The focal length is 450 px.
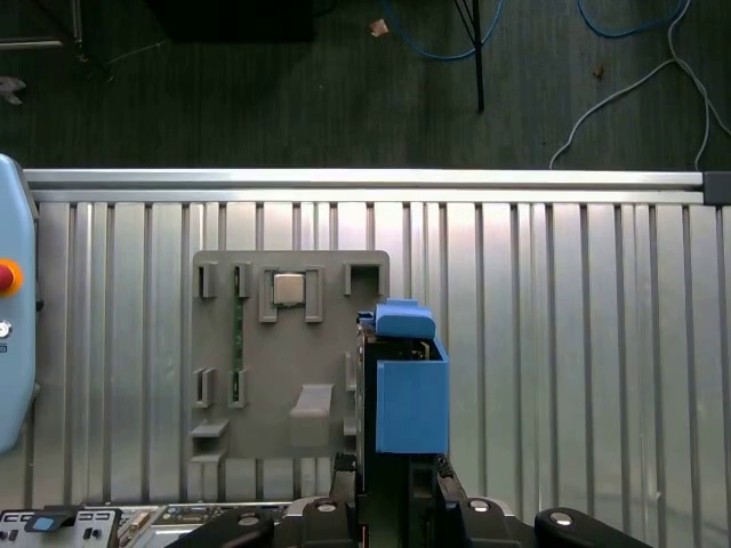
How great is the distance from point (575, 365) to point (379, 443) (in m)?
0.435

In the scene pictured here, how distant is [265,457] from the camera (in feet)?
1.530

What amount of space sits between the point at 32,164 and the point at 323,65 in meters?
0.885

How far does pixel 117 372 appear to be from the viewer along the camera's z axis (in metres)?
0.470

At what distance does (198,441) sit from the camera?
43.7 cm

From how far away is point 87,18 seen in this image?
1307 mm

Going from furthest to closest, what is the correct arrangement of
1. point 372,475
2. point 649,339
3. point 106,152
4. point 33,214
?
point 106,152 > point 649,339 > point 33,214 > point 372,475

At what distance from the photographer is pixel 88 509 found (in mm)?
348

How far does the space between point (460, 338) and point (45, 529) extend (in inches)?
15.44

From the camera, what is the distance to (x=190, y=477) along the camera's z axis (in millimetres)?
469

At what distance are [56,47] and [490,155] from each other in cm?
122.4

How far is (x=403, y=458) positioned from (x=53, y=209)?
0.502 m

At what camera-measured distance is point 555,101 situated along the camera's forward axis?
135.2cm

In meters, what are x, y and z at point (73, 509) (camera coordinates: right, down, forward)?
(-0.227, 0.179, 0.347)

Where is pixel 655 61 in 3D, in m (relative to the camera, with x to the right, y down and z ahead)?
(0.891, -0.672, 1.376)

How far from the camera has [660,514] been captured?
19.23 inches

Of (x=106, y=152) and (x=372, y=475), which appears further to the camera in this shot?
(x=106, y=152)

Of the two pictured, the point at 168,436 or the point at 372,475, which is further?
the point at 168,436

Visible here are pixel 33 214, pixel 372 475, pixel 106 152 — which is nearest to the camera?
pixel 372 475

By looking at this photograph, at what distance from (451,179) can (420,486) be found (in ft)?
1.354

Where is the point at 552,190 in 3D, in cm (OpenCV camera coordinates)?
(20.7, -9.9, 50.0)

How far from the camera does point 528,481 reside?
1.589ft

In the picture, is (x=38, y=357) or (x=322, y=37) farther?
(x=322, y=37)
